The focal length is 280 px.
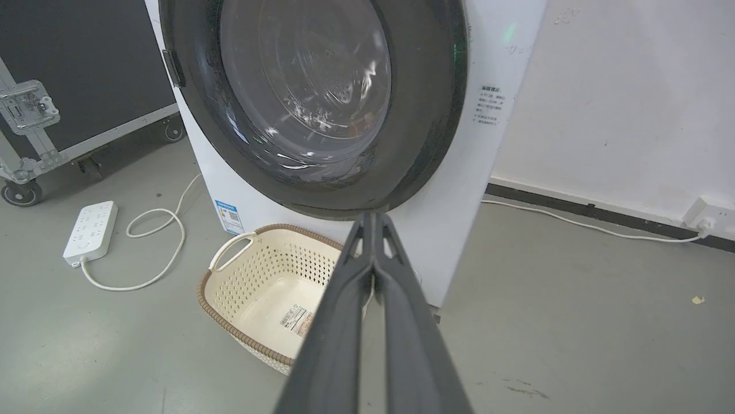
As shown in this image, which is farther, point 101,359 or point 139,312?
point 139,312

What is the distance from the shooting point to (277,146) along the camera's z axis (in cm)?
53.5

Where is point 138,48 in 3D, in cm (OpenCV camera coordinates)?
(-84.0, -57.6, 99.7)

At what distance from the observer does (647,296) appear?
68.5 centimetres

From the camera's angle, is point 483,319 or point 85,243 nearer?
point 483,319

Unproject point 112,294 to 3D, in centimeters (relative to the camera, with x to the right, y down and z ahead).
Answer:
(-61.8, 21.9, 65.8)

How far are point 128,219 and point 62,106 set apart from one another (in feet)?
1.33

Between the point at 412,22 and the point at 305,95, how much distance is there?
239 millimetres

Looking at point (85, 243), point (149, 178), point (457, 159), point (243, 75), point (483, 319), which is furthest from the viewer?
point (149, 178)

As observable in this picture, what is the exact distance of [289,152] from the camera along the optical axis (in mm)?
537

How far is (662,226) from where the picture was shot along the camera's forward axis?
0.84m

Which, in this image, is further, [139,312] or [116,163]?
[116,163]

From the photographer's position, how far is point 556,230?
0.87 meters

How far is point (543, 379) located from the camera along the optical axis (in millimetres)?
540

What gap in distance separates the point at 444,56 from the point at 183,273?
768 mm

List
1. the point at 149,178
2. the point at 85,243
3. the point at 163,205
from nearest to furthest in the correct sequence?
the point at 85,243 < the point at 163,205 < the point at 149,178

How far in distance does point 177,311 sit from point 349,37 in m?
0.68

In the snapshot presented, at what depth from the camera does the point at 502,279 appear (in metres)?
0.73

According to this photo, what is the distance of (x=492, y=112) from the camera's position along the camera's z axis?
354mm

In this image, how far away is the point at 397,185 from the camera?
1.392 feet

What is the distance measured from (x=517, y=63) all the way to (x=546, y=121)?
24.42 inches

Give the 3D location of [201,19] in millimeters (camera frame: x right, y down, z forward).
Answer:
(-259, -292, 430)

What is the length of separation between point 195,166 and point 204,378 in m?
0.86
